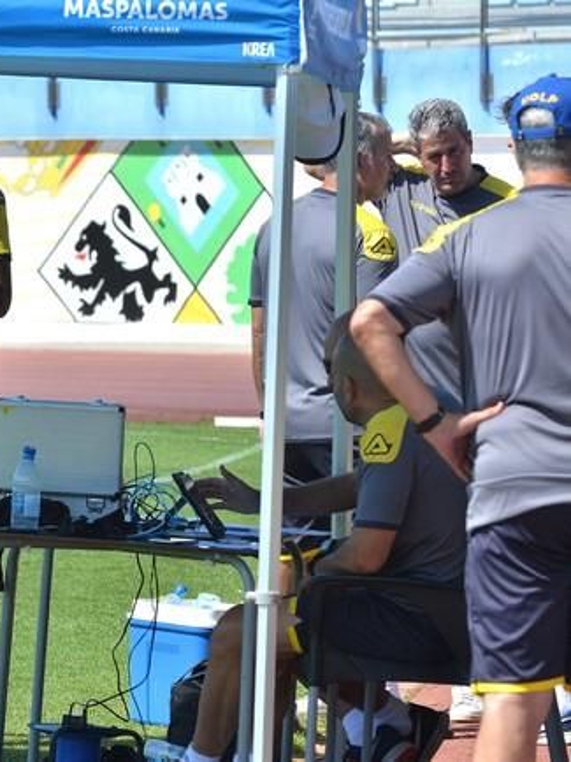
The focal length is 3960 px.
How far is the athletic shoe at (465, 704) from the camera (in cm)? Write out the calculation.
Edges: (464, 686), (464, 723)
Actual span across the line of sight ~ 13.4 cm
Apparent span = 723 - 686 = 37 px
Depth = focal length * actual span / apparent span = 3960 * 13.4 / 37 = 1434.2 cm
